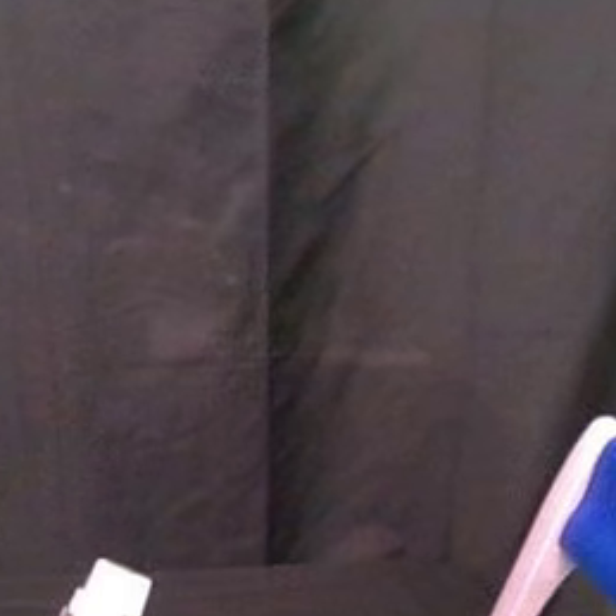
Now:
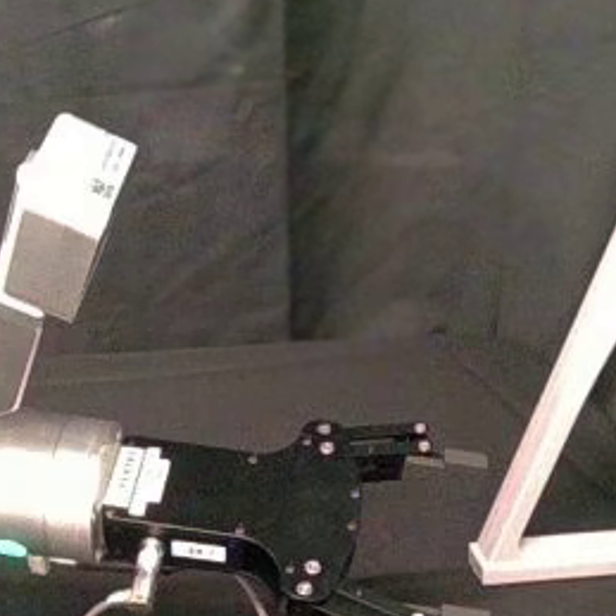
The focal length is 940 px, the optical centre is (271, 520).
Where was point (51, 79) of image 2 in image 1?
[75, 358]
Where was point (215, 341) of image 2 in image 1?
[202, 561]
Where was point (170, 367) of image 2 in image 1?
[162, 588]
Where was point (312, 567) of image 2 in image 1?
out of view
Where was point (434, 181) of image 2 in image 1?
[394, 436]
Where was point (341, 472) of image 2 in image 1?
out of view
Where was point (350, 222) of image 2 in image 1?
[322, 466]
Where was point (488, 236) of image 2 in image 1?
[441, 480]
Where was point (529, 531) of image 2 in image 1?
out of view
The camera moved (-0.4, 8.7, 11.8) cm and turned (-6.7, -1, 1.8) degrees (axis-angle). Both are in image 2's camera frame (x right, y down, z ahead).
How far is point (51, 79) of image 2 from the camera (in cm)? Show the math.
Match in image 1: (75, 358)
Lens distortion: small
Without the rotation = (75, 358) rotated by (6.7, 1, -1.8) degrees = (80, 249)
Parallax in y = 249 - 79 = 170 px
Pixels from centre = 249 - 520 = -271 px
Depth = (focal length · move down - pixels from centre · move ahead) / parallax = (940 · 8.7 - (-271) · 11.8) / 170 = (8178 - (-3197.8)) / 170 = 11375.8 / 170 = 66.9 cm
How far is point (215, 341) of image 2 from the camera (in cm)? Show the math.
Match in image 1: (202, 561)
Lens distortion: small
Without the rotation = (202, 561) rotated by (6.7, 1, -1.8) degrees = (218, 453)
Parallax in y = 453 - 341 = 112 px
Pixels from centre = 453 - 520 = -67 px
Depth = (focal length · move down - pixels from centre · move ahead) / parallax = (940 · 8.7 - (-67) · 11.8) / 112 = (8178 - (-790.6)) / 112 = 8968.6 / 112 = 80.1 cm
